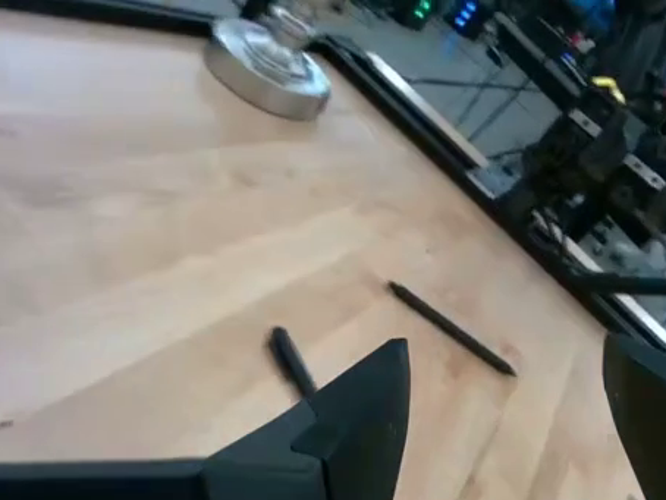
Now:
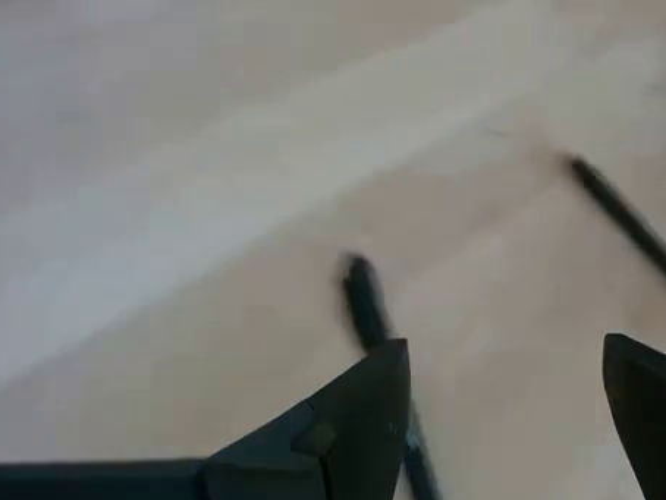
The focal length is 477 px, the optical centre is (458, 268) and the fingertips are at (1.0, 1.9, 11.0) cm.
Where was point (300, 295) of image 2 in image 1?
[245, 350]
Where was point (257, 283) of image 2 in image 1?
[217, 343]
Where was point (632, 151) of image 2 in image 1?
[422, 281]
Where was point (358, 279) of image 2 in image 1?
[280, 340]
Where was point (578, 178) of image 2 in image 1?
[395, 293]
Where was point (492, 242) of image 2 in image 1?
[354, 325]
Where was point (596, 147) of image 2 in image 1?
[401, 278]
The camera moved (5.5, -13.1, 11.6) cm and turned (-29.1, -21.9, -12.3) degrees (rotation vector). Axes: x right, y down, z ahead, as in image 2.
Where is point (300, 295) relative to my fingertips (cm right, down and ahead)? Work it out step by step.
Match in image 1: (245, 350)
Lens distortion: small
Without the rotation = (245, 350) rotated by (29.1, 21.9, 12.3) degrees = (450, 75)
Shift in y = 75 - 295 = -220 px
Pixels from centre = 75 - 268 = -193 px
Depth = (focal length × move down - pixels from centre × move ahead) / shift = (477 × (-13.1) - (-193) × 11.6) / (-220) = (-6248.7 - (-2238.8)) / (-220) = -4009.9 / (-220) = 18.2 cm
Right of the camera = (x - centre x) × depth / focal length = (300 - 458) × 18.2 / 477 = -6.0 cm
Down from the camera = (y - centre y) × depth / focal length = (295 - 268) × 18.2 / 477 = 1.0 cm
From the fingertips = (right, down, depth) - fingertips = (-6.0, 1.0, 18.2) - (1.0, 1.9, 11.0) = (-7.0, -0.9, 7.2) cm
Between the fingers? no
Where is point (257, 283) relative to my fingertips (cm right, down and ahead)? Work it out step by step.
Match in image 1: (217, 343)
Lens distortion: small
Without the rotation = (217, 343) rotated by (29.1, 21.9, 12.3) degrees = (427, 64)
Shift in y = 64 - 283 = -219 px
Pixels from centre = 64 - 268 = -204 px
Depth = (focal length × move down - pixels from centre × move ahead) / shift = (477 × (-13.1) - (-204) × 11.6) / (-219) = (-6248.7 - (-2366.4)) / (-219) = -3882.3 / (-219) = 17.7 cm
Right of the camera = (x - centre x) × depth / focal length = (257 - 458) × 17.7 / 477 = -7.5 cm
Down from the camera = (y - centre y) × depth / focal length = (283 - 268) × 17.7 / 477 = 0.6 cm
From the fingertips = (right, down, depth) - fingertips = (-7.5, 0.6, 17.7) - (1.0, 1.9, 11.0) = (-8.5, -1.3, 6.7) cm
Between the fingers? no
